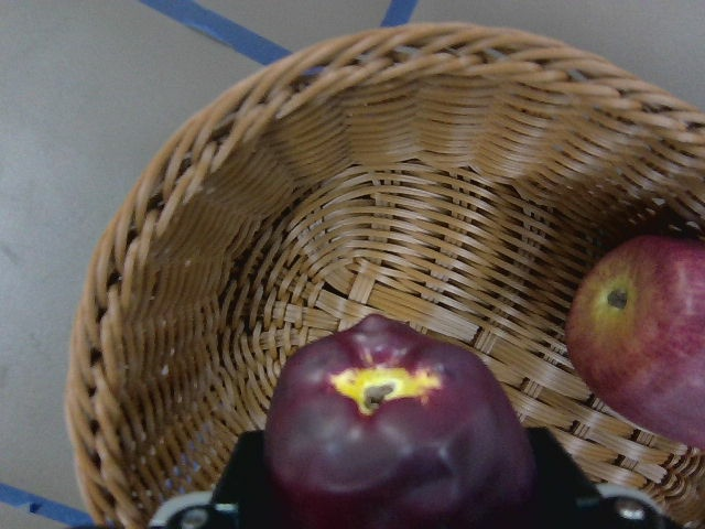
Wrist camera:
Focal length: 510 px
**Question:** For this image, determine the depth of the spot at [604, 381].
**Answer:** roughly 7 inches

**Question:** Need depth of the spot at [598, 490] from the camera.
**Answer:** roughly 5 inches

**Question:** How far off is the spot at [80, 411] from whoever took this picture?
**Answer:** roughly 6 inches

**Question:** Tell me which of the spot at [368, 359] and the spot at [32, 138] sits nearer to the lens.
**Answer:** the spot at [368, 359]

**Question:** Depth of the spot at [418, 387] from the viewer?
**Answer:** roughly 5 inches

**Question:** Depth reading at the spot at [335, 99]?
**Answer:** roughly 6 inches

